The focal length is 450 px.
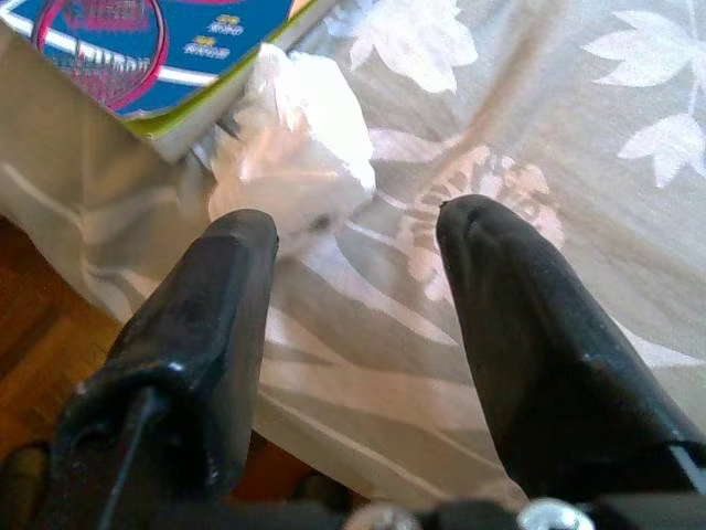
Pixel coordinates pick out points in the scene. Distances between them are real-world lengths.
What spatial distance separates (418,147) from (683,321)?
102mm

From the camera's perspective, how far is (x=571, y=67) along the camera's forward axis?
156 mm

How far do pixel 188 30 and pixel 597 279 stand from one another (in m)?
0.152

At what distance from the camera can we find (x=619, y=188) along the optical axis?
149 mm

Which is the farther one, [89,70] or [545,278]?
[89,70]

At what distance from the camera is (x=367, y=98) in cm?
15.0

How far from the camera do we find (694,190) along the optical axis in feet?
0.491

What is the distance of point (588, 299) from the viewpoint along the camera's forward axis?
6.4cm

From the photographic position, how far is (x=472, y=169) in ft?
0.488

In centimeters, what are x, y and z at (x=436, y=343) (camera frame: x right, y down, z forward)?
(2.7, 2.7, 14.3)

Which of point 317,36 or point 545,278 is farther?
point 317,36

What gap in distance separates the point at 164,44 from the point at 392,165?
0.080m

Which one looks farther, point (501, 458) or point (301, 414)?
point (301, 414)

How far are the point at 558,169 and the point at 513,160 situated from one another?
1.6 cm

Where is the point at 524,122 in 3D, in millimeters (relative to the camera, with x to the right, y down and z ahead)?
(59, -47, 152)

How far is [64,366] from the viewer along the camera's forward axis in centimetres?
56.5

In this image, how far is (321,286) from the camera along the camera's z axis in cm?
14.9

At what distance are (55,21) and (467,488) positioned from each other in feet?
0.657

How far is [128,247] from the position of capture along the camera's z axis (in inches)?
6.14

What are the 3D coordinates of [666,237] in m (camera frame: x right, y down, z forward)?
(0.105, -0.007, 0.146)

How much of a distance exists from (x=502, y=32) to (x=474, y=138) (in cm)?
4.2

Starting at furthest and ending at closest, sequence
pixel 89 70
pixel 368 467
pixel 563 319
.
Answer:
pixel 368 467 > pixel 89 70 > pixel 563 319

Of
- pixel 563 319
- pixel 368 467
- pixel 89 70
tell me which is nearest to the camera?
pixel 563 319
